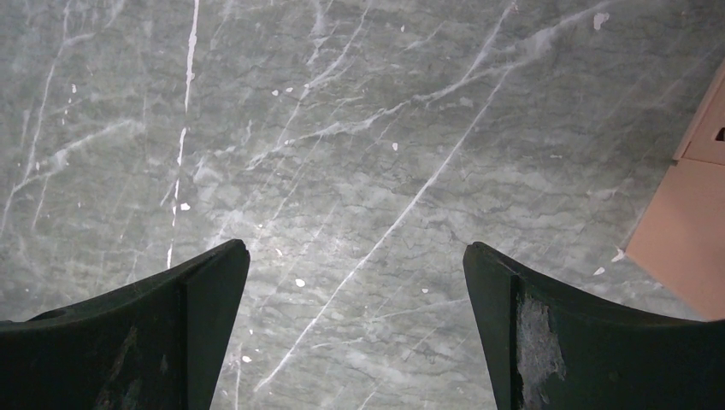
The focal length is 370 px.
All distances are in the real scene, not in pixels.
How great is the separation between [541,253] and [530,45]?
0.134 meters

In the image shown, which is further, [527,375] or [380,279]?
[380,279]

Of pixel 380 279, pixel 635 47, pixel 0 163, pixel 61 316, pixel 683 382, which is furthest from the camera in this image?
pixel 0 163

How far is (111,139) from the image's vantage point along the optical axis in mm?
298

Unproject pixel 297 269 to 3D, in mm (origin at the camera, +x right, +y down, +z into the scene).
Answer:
(-56, 52, 292)

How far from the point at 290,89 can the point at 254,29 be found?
0.154ft

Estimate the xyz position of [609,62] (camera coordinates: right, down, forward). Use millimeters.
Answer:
(142, -84, 218)

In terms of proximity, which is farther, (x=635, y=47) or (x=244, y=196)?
(x=244, y=196)

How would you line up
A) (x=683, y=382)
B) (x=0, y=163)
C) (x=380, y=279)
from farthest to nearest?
(x=0, y=163) → (x=380, y=279) → (x=683, y=382)

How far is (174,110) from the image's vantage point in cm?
28.1

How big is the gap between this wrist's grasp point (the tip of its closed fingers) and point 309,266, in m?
0.149

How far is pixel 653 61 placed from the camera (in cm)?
21.4

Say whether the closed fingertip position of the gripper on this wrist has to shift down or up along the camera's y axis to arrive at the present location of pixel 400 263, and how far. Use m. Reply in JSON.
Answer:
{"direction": "down", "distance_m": 0.026}

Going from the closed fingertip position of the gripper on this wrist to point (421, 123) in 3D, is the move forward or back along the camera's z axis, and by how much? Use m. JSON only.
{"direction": "forward", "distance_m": 0.098}

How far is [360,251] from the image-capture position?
278 mm

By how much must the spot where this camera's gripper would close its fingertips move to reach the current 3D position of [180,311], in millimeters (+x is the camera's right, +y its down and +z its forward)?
(-44, 10, -52)

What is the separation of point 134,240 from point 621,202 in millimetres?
374

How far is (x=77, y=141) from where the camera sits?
0.305 meters

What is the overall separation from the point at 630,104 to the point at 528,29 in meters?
0.076

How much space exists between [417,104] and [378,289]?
0.452 ft

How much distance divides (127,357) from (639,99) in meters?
0.272

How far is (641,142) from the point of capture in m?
0.224

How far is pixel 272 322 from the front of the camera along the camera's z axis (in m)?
0.308

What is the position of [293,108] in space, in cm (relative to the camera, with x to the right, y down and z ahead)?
(-5.3, -6.7, 26.2)

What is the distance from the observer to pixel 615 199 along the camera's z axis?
0.235 m

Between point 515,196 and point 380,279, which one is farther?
point 380,279

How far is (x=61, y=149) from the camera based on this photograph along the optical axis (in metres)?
0.309
